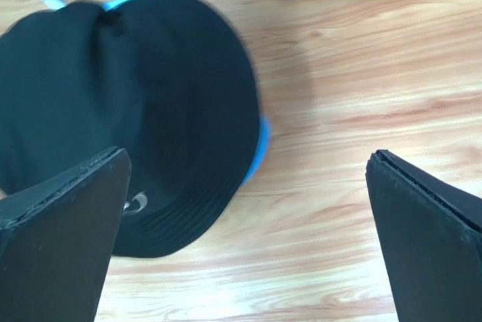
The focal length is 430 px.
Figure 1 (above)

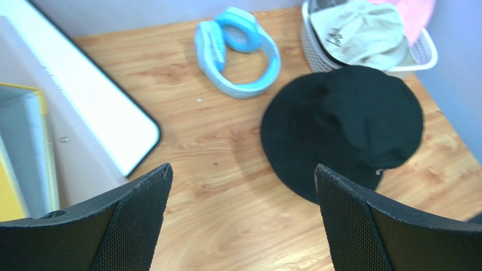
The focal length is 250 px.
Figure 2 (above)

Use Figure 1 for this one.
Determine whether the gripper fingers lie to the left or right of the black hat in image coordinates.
Right
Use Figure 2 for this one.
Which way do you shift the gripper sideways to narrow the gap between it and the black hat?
Right
